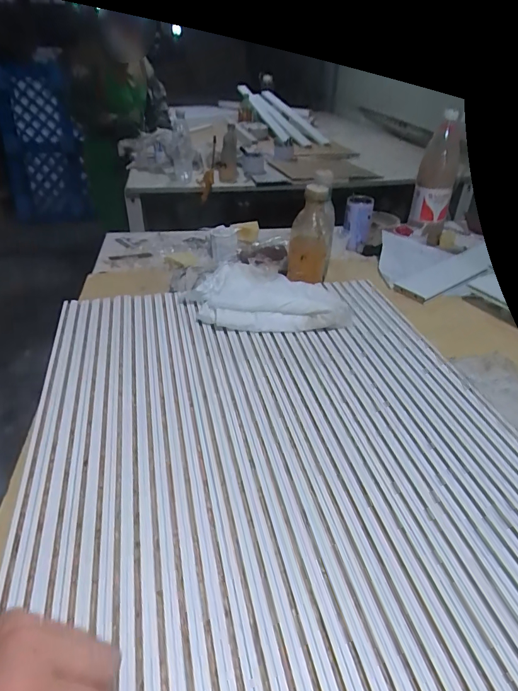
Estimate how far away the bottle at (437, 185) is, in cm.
97.2
